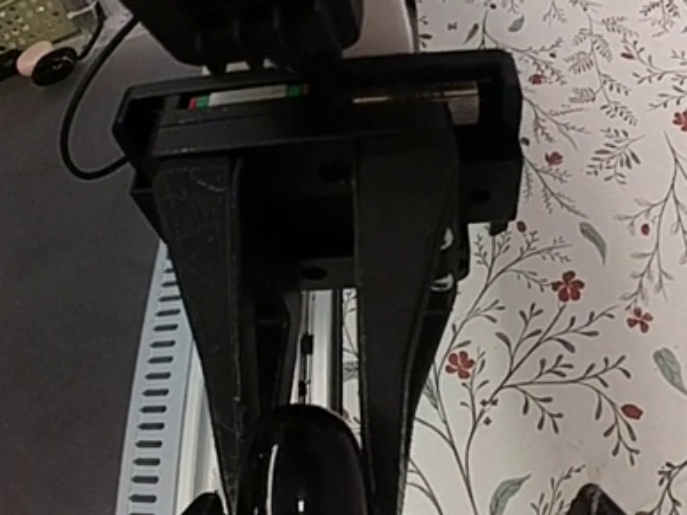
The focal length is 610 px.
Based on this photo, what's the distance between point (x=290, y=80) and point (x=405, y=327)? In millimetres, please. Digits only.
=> 64
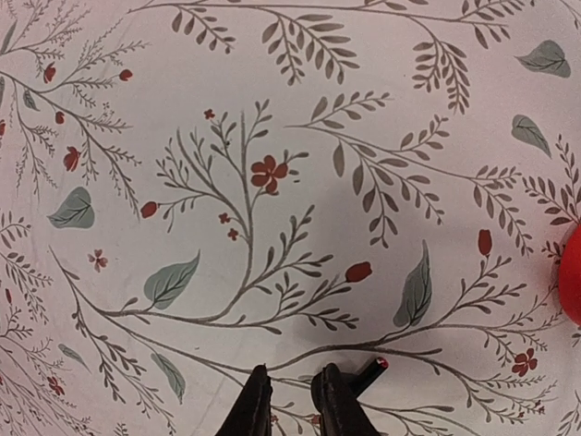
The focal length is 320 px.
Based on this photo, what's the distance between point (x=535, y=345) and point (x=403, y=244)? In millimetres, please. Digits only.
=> 82
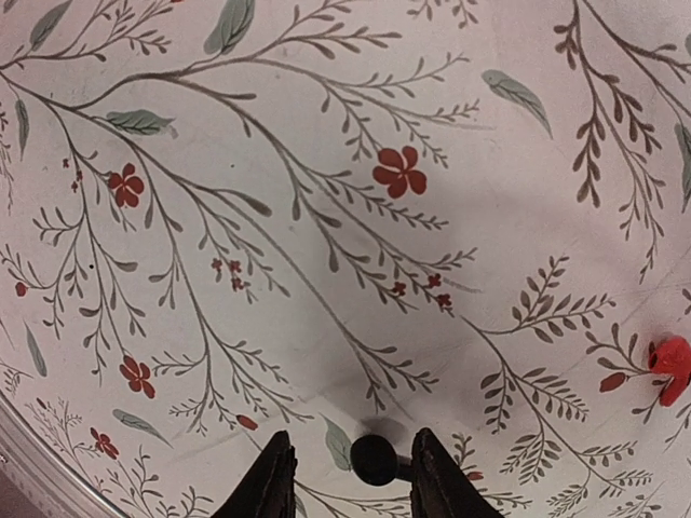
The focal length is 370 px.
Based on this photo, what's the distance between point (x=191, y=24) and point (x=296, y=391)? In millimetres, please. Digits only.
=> 121
